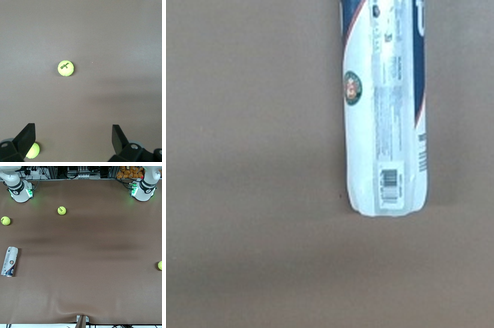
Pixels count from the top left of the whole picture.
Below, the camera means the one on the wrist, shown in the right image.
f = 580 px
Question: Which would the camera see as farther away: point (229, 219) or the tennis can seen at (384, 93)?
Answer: point (229, 219)

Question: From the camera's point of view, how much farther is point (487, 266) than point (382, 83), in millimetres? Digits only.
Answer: 83

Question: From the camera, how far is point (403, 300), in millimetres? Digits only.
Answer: 601

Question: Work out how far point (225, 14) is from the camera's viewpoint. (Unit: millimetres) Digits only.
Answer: 579

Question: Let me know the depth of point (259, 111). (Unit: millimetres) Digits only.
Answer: 591

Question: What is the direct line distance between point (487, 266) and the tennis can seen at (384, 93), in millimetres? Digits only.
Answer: 217

